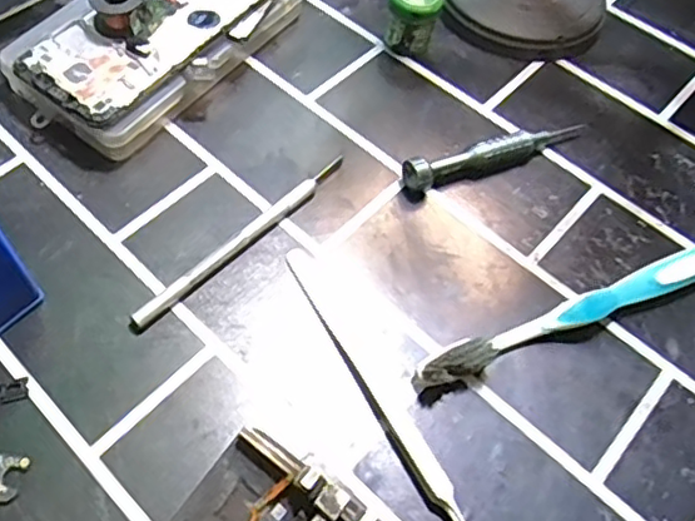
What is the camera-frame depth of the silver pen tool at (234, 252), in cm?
35.8
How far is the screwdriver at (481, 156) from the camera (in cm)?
39.4
